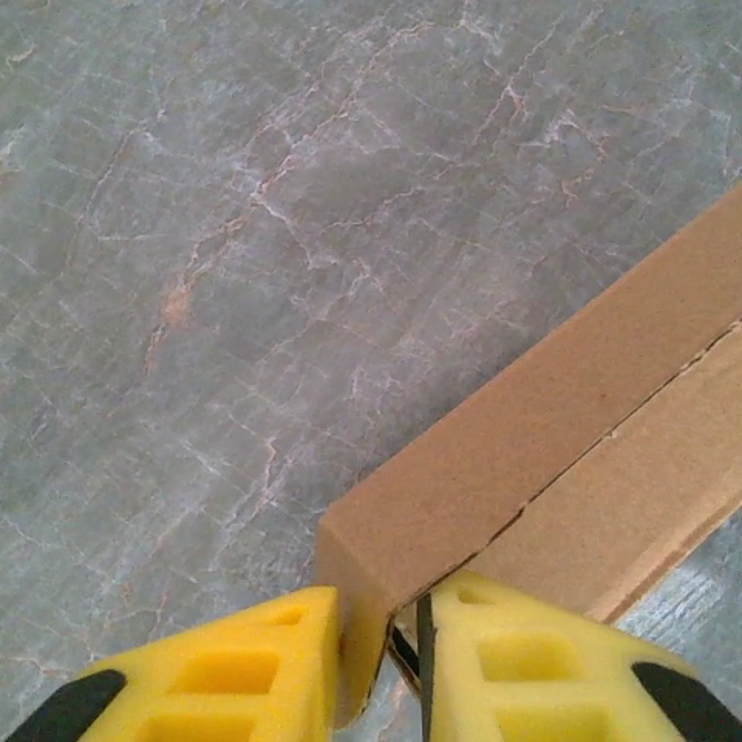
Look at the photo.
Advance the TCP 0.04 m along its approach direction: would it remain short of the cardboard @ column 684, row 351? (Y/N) N
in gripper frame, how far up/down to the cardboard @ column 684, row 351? up by 0.033 m
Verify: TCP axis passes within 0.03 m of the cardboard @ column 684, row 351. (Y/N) N
